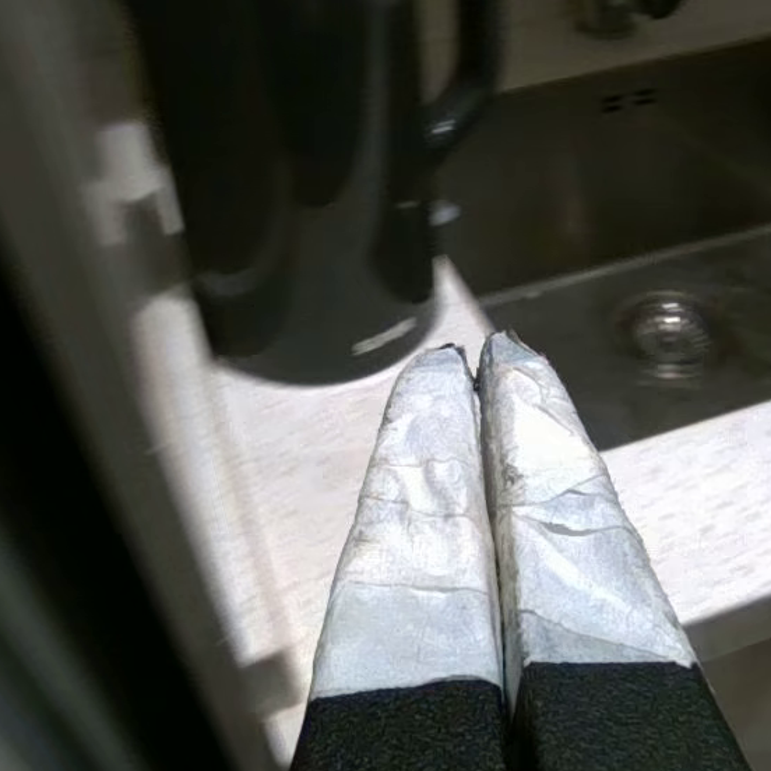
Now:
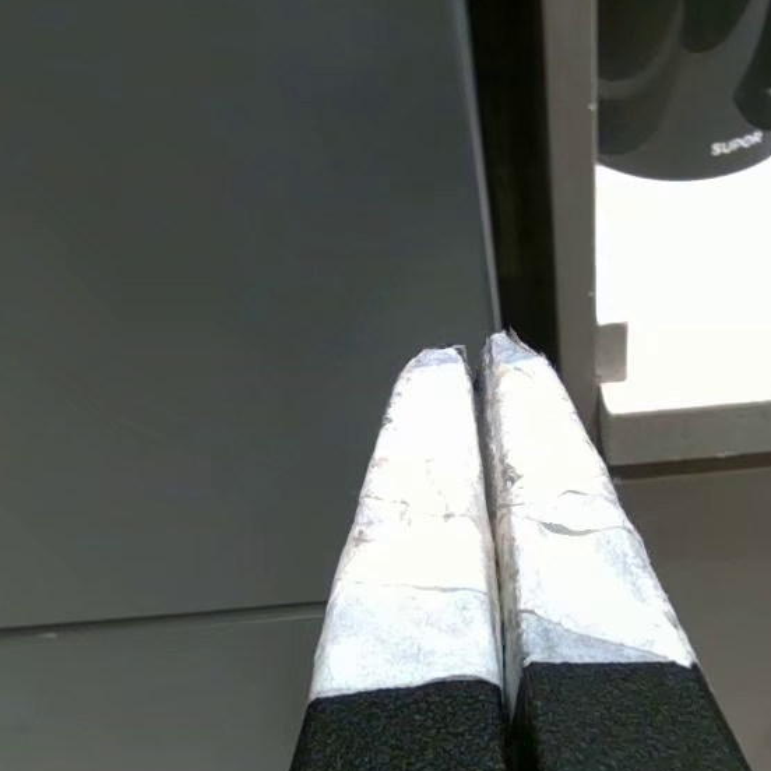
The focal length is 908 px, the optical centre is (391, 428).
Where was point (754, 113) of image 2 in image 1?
[396, 283]
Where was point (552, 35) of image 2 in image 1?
[54, 357]
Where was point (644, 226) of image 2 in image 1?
[293, 451]
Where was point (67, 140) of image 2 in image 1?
out of view
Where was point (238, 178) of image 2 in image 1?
out of view
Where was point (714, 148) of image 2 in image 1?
[358, 348]
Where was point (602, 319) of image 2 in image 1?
[246, 651]
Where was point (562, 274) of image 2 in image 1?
[172, 623]
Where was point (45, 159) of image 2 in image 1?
out of view
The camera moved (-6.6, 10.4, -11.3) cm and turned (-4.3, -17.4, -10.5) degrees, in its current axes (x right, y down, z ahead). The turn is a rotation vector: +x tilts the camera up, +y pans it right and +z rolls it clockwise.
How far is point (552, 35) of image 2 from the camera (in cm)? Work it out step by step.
Match in image 1: (54, 357)
Lens distortion: small
Corrected for the turn = (54, 357) rotated by (4.3, 17.4, 10.5) degrees = (364, 261)
Shift in y = 261 - 35 = 226 px
Pixels from centre = 261 - 428 = -167 px
Depth = (focal length * move down - pixels from centre * move ahead) / shift = (908 * 10.4 - (-167) * (-11.3)) / 226 = (9443.2 - 1887.1) / 226 = 7556.1 / 226 = 33.4 cm
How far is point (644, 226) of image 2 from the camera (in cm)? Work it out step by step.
Match in image 1: (293, 451)
Lens distortion: small
Corrected for the turn = (293, 451) rotated by (4.3, 17.4, 10.5) degrees = (574, 390)
Shift in y = 390 - 226 = 164 px
Pixels from centre = 390 - 428 = -38 px
Depth = (focal length * move down - pixels from centre * move ahead) / shift = (908 * 10.4 - (-38) * (-11.3)) / 164 = (9443.2 - 429.4) / 164 = 9013.8 / 164 = 55.0 cm
